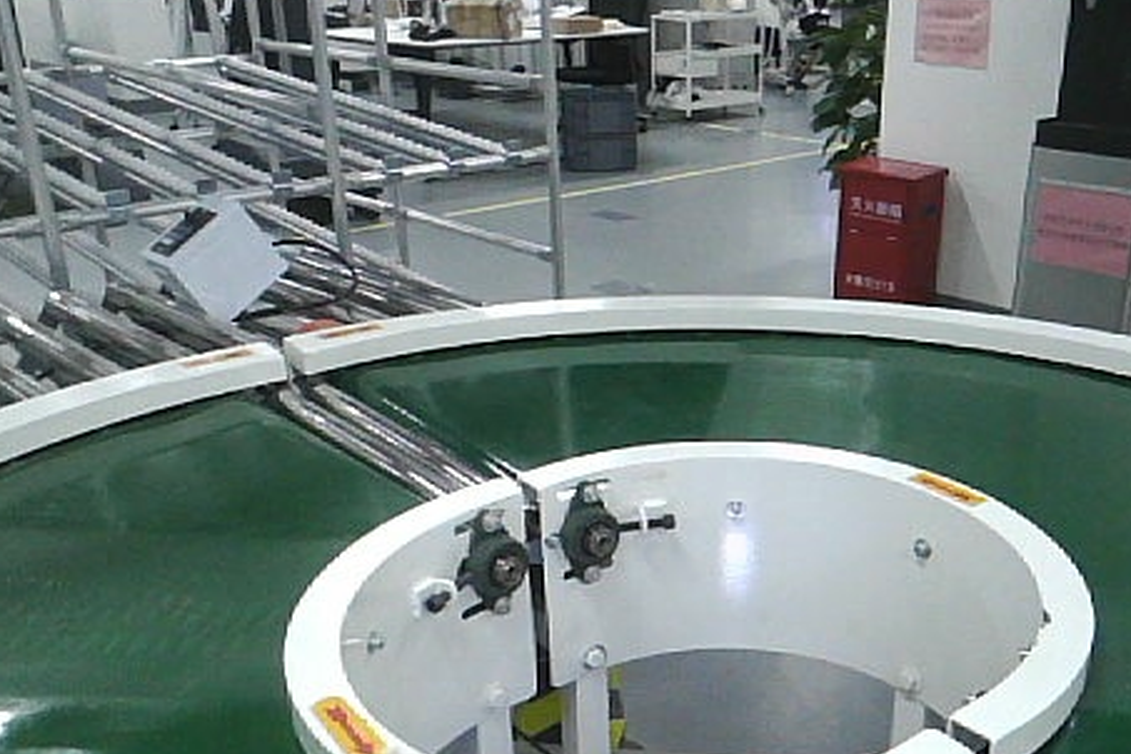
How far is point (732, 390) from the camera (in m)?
1.506
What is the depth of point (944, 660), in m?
1.195
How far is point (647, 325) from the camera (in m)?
1.706
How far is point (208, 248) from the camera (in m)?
1.908
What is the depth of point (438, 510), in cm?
111.7
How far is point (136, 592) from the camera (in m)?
1.077
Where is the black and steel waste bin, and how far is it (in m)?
(1109, 203), 3.182 m
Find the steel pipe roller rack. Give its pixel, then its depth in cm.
(46, 148), 202.9 cm
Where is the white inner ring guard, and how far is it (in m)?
(930, 587), 1.191 m
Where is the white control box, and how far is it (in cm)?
(218, 253), 191.3 cm
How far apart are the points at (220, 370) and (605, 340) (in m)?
0.503
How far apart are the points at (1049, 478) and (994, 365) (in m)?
0.395
